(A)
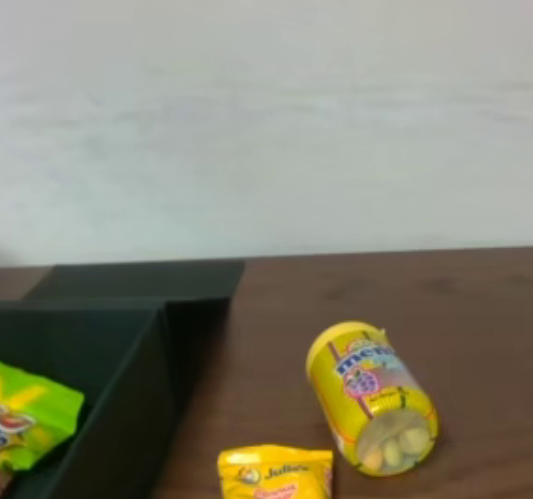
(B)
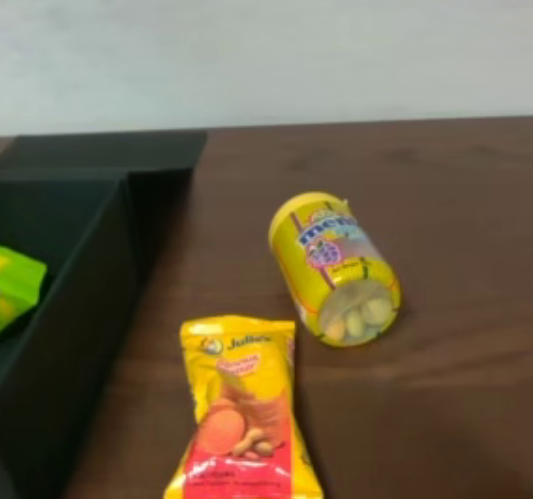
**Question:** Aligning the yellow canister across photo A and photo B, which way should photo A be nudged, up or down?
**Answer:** Up

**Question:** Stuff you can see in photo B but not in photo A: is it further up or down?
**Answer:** Down

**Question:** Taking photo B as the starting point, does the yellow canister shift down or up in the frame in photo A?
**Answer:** Down

